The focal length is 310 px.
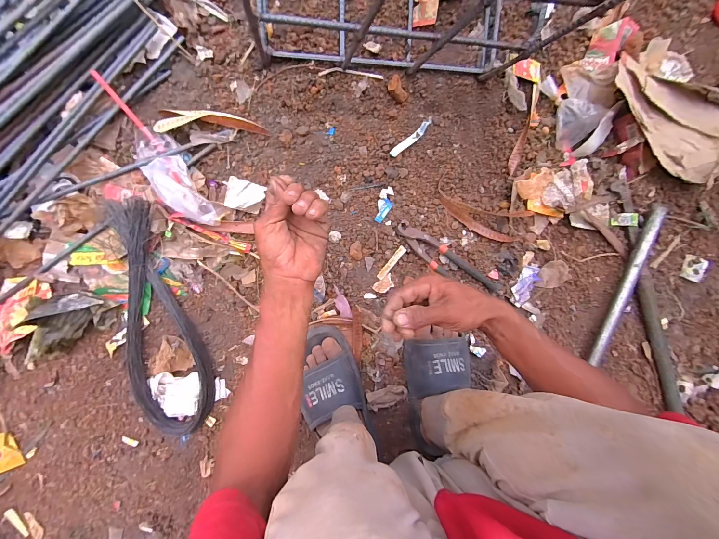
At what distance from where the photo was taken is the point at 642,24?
0.571m

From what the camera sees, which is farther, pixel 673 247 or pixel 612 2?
pixel 673 247

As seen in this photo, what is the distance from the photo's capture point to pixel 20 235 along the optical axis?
1.526ft

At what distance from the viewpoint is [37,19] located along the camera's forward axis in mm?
438

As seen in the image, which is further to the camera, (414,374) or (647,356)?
(647,356)

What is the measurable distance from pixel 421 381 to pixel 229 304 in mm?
358

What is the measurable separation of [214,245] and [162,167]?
138mm

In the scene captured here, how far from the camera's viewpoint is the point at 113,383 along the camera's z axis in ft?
1.740

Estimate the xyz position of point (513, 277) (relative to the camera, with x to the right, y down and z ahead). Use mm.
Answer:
(292, 15, 578)

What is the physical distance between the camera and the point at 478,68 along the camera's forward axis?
545 mm

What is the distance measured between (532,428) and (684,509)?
0.422 ft

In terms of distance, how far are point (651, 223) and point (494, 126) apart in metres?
0.351

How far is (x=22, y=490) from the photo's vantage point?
0.537 m

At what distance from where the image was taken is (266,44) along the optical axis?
48.9 cm

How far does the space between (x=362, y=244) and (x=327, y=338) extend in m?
0.177

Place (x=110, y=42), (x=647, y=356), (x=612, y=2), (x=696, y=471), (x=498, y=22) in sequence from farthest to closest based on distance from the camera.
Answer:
1. (x=647, y=356)
2. (x=498, y=22)
3. (x=110, y=42)
4. (x=612, y=2)
5. (x=696, y=471)

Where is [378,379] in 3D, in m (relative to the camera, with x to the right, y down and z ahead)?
(0.034, 0.201, 0.555)

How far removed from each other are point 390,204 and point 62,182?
524 mm

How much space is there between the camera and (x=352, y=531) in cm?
15.6

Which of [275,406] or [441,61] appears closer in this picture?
[275,406]

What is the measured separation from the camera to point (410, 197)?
1.819 ft

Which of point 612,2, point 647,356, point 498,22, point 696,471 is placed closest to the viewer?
point 696,471

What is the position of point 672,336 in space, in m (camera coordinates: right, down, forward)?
(0.646, 0.138, 0.629)
